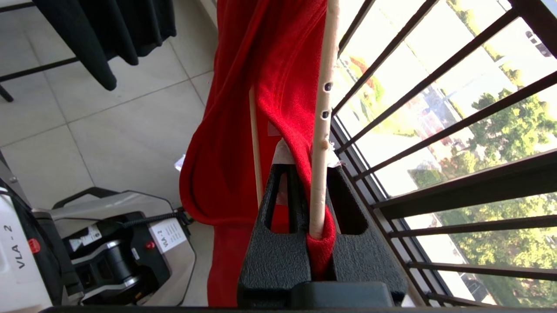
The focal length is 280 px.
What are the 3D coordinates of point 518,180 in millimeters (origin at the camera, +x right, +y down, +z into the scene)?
(506, 46, 588)

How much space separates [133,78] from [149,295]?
1.036 m

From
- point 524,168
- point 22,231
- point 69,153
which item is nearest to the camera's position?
point 22,231

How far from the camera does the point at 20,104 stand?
1.300m

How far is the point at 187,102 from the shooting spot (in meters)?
1.452

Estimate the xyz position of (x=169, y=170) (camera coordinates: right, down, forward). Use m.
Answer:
(-0.517, 0.057, 1.341)

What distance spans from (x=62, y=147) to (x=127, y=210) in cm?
56.1

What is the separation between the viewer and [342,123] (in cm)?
110.3

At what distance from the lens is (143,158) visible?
52.64 inches

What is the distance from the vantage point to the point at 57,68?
1.379 meters

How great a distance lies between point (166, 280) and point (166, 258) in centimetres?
7.4

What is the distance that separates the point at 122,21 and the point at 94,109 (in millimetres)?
788

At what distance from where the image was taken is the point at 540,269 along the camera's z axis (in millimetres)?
630

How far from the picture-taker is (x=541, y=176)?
0.547 meters

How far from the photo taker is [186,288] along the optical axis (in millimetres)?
1010

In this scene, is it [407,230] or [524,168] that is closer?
[524,168]

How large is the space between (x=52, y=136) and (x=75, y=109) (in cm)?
15.6

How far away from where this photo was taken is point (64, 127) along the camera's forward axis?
4.302ft

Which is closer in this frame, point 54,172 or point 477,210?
point 477,210

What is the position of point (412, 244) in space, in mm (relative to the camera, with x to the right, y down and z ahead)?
(486, 312, 1016)

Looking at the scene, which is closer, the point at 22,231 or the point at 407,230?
the point at 22,231

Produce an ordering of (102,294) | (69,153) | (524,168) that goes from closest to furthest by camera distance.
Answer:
(524,168) < (102,294) < (69,153)

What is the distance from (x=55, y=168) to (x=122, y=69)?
0.572m
